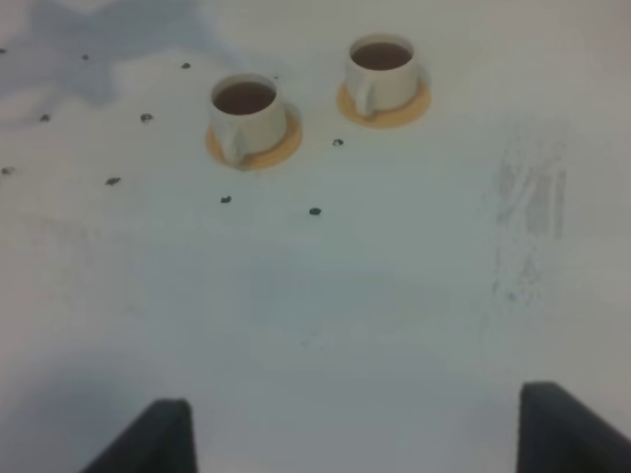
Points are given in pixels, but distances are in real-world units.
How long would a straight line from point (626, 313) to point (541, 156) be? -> about 5.6 in
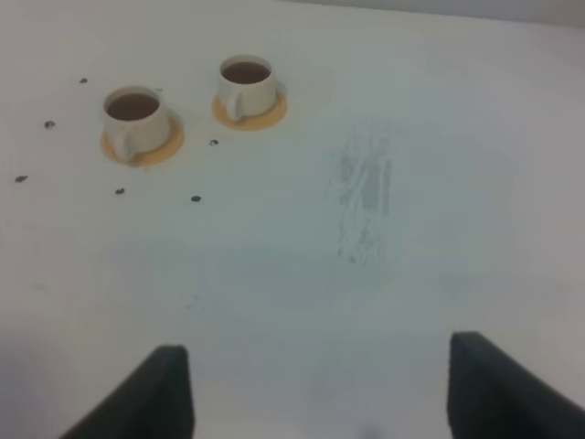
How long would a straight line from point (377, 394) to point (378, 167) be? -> about 8.5 in
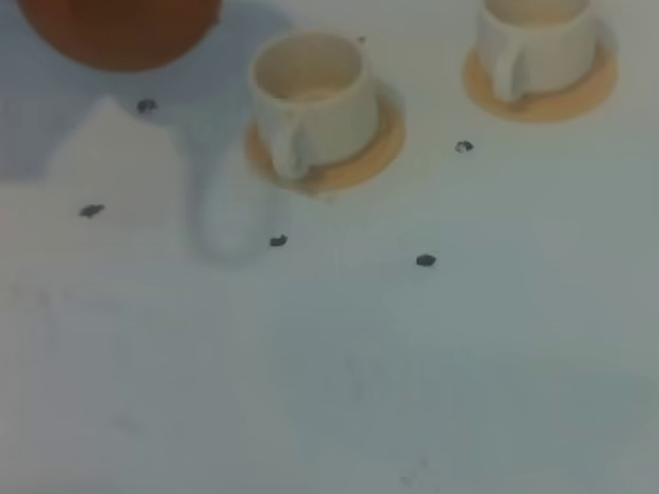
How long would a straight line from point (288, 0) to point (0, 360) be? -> about 10.4 in
